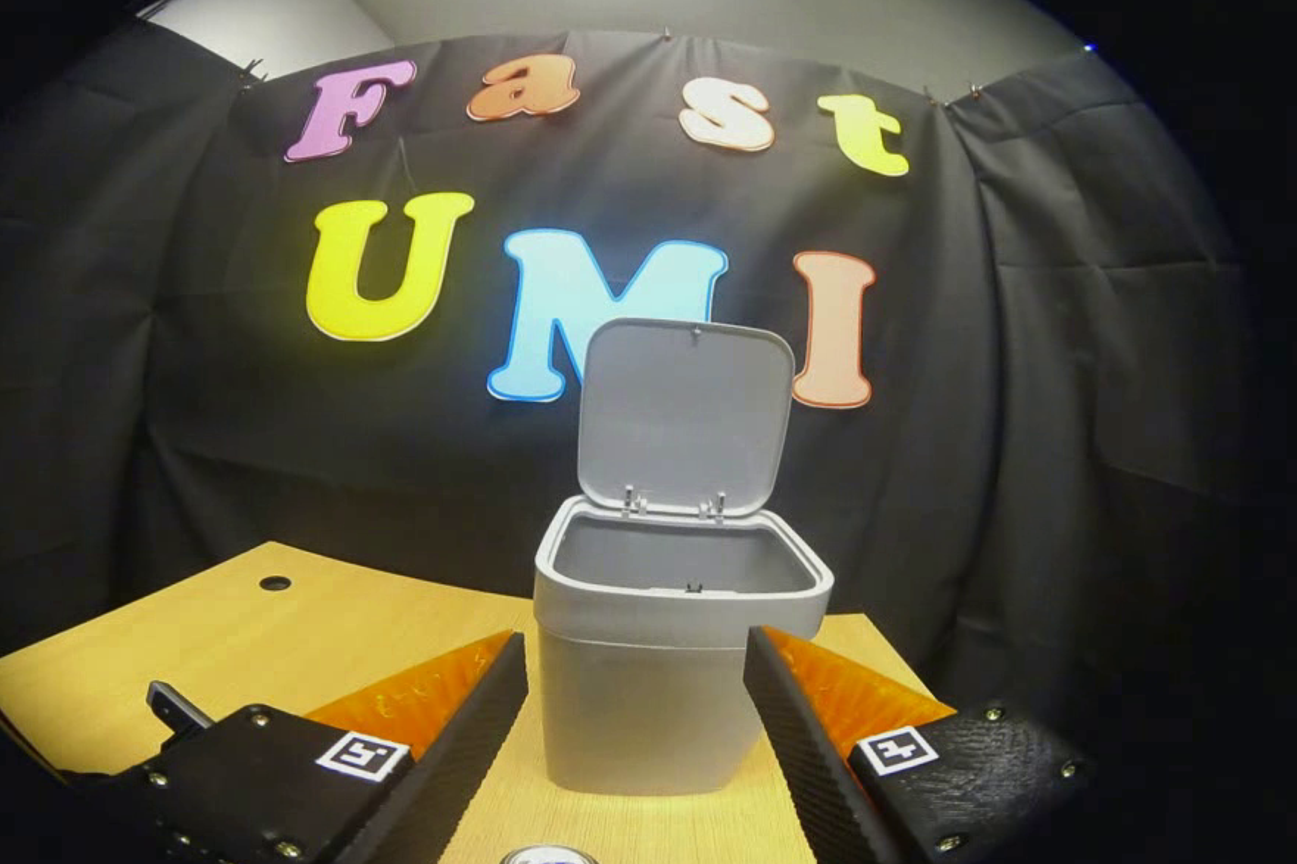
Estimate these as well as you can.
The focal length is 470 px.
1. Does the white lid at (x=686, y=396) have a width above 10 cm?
Yes
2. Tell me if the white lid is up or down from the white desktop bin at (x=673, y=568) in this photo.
Up
